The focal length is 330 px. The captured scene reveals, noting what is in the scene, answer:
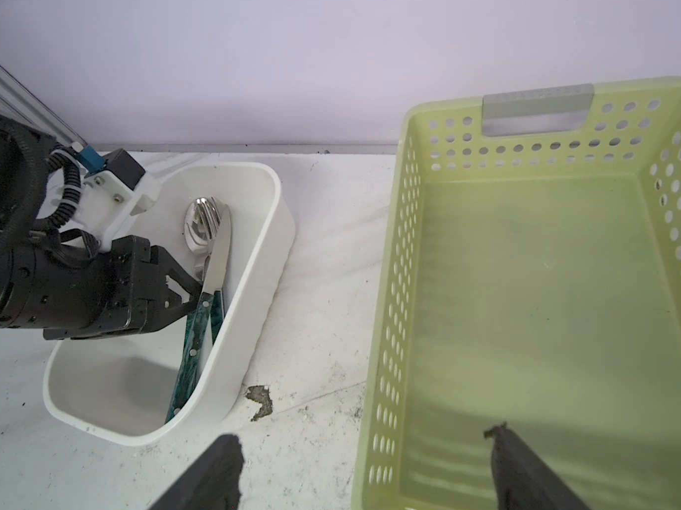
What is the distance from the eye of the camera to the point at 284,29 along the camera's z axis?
0.34 meters

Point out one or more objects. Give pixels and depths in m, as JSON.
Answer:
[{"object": "small brown scrap", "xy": [259, 399], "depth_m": 0.296}, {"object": "green basket", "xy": [385, 330], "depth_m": 0.208}]

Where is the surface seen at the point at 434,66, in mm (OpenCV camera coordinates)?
(93, -173, 324)

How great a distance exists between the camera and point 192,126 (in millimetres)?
516

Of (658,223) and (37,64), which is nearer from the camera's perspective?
(658,223)

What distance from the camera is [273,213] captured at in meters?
0.31

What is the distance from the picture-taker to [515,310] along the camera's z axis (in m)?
0.26

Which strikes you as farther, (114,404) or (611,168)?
(114,404)

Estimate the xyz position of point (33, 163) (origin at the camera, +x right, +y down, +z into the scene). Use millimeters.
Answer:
(-164, -46, 190)

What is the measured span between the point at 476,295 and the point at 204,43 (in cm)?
38.7

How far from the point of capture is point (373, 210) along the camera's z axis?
356mm

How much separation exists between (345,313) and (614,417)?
0.21 metres

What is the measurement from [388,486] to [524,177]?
0.27 metres

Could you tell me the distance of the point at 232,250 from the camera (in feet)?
1.25

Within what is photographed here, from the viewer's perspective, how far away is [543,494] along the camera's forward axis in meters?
0.07

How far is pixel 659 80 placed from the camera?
0.747ft

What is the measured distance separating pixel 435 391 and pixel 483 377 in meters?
0.04

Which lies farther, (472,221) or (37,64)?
(37,64)
